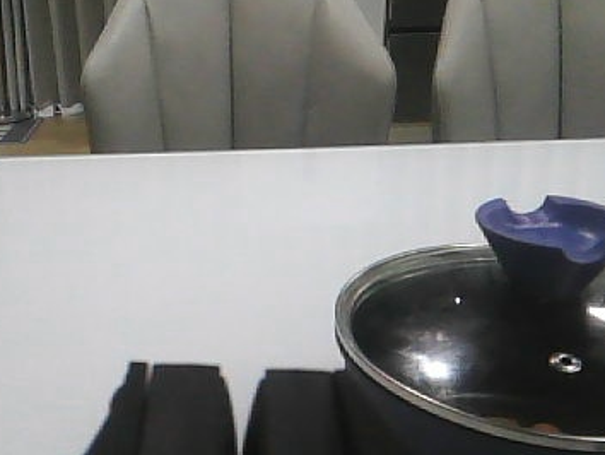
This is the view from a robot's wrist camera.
What is the direct line distance between pixel (209, 43) and pixel (592, 276)?
A. 48.0 cm
B. 102.9 cm
C. 220.5 cm
D. 22.4 cm
Answer: B
What is the direct line distance between pixel (158, 344) and pixel (16, 418)?
A. 10.3 cm
B. 17.5 cm
Answer: A
What is the direct line distance between pixel (276, 141) and pixel (193, 454)?
A. 123.9 cm
B. 360.9 cm
C. 252.7 cm
D. 177.0 cm
Answer: A
